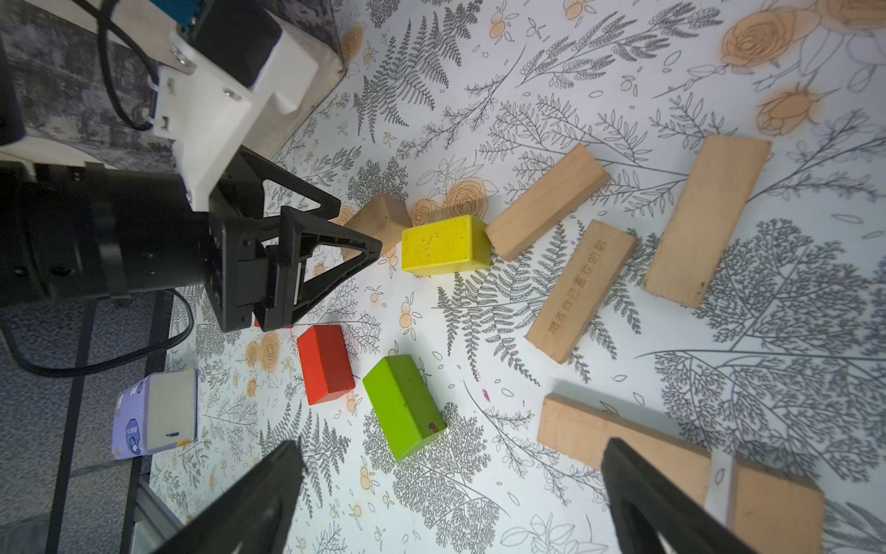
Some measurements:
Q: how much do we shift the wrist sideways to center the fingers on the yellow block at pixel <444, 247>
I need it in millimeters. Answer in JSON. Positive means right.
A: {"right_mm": -3}
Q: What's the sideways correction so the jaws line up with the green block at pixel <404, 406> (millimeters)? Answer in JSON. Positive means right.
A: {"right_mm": -31}
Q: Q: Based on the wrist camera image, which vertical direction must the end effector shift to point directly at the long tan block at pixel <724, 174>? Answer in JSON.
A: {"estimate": "up"}
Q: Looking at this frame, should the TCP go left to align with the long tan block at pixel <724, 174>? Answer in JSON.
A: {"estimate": false}
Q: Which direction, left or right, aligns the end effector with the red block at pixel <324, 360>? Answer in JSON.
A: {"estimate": "left"}
